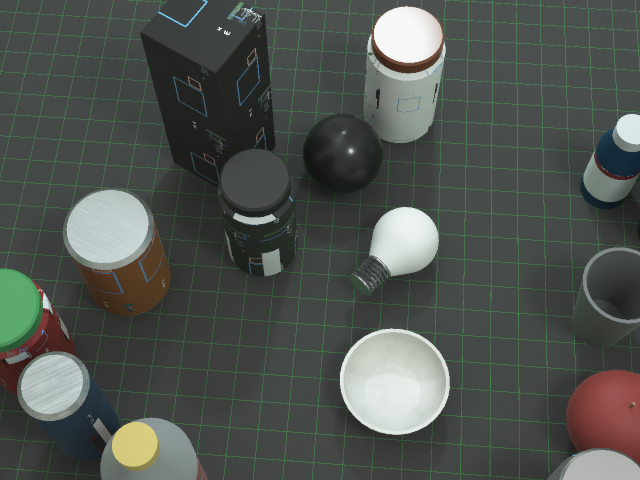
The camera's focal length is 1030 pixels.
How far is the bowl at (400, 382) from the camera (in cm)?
86.0
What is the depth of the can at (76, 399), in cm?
75.4
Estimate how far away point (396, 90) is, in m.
0.91
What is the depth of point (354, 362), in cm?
87.7
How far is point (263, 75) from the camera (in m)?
0.87
